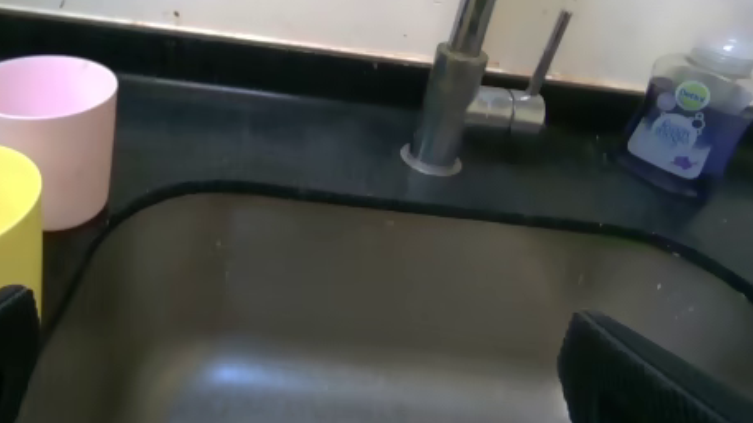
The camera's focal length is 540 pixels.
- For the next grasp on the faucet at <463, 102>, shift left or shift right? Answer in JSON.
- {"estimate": "right"}
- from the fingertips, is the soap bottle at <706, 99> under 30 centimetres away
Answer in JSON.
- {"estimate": false}
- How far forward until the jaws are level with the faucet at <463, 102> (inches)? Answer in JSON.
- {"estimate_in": 11}
